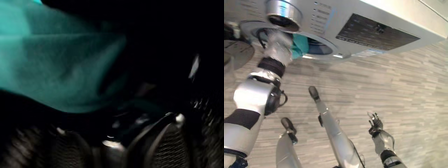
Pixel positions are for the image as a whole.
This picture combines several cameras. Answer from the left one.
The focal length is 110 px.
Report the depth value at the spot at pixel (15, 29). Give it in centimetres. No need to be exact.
Roughly 5cm from the viewpoint.
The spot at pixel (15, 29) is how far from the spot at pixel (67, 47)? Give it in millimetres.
Roughly 27mm.
